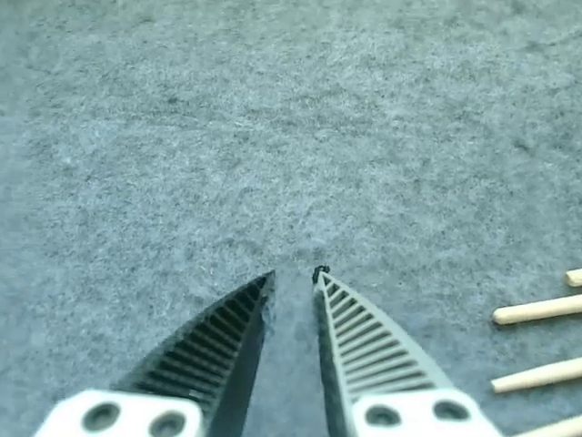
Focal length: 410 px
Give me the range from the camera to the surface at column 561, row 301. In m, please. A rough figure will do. about 0.15 metres
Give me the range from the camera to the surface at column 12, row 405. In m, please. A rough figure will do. about 0.17 metres
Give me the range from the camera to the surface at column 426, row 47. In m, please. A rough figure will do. about 0.20 metres
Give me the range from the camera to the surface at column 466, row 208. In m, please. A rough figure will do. about 0.17 metres
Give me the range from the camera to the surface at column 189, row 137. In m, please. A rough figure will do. about 0.20 metres
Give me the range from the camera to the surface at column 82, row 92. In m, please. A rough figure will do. about 0.23 metres
